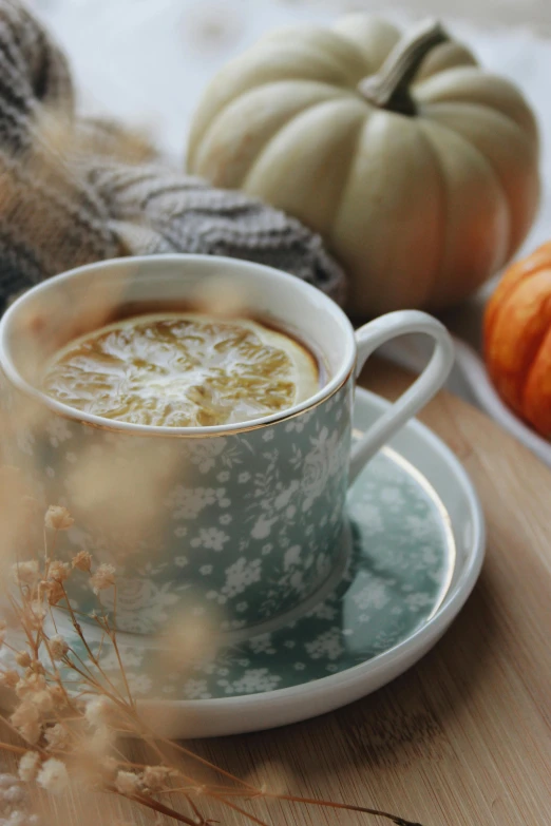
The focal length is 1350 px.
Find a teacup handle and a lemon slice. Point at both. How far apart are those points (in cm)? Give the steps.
Teacup handle: at (415, 390), depth ~ 33.6 cm
Lemon slice: at (183, 370), depth ~ 31.7 cm
Difference across the image ~ 5.7 cm
Depth difference = 33.6 - 31.7 = 1.9 cm
Distance = sqrt(difference across the image**2 + depth difference**2) = sqrt(5.7**2 + 1.9**2) = 6.0 cm
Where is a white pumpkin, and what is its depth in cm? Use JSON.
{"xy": [378, 154], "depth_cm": 41.6}
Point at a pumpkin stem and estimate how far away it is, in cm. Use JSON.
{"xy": [402, 70], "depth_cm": 42.1}
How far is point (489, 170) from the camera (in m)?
0.43
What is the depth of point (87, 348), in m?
0.32
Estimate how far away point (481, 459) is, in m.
0.37
